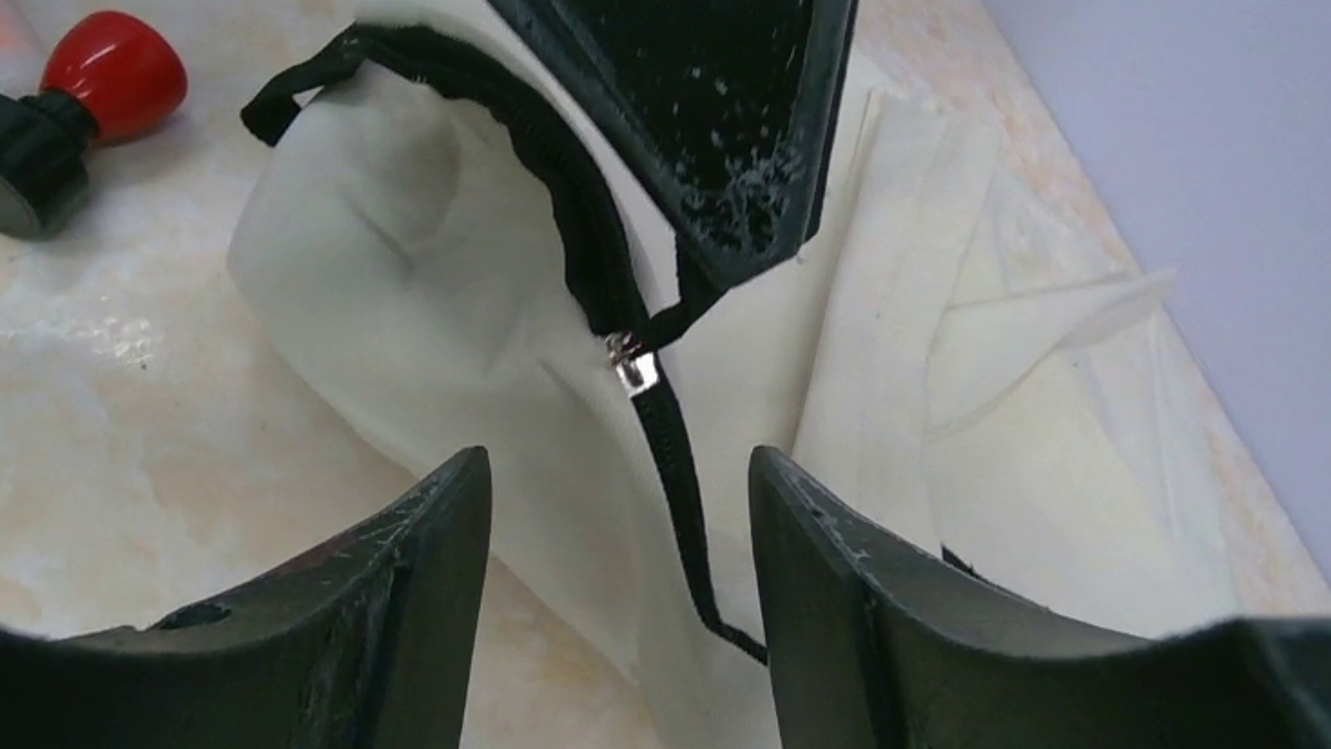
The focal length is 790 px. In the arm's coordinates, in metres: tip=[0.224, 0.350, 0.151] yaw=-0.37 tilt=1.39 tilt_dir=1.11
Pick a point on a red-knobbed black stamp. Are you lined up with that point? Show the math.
Red-knobbed black stamp: at (38, 120)
Spot straight below the gripper: (621, 465)
Error right in the picture ~ -0.140 m
Error up in the picture ~ 0.116 m
Picture right, in the arm's axes = (cos(yaw), sin(yaw)) = (cos(-0.37), sin(-0.37)) = (0.932, -0.362)
Picture up, in the arm's axes = (-sin(yaw), cos(yaw)) = (0.362, 0.932)
Move = error right * picture right + error up * picture up = -0.140 * (0.932, -0.362) + 0.116 * (0.362, 0.932) = (-0.088, 0.159) m
New position = tip + move = (0.224, 0.350) + (-0.088, 0.159) = (0.136, 0.509) m
Distance to move = sqrt((-0.088)**2 + 0.159**2) = 0.182 m
Lined up (within 0.02 m)? 0.182 >= 0.02, so no
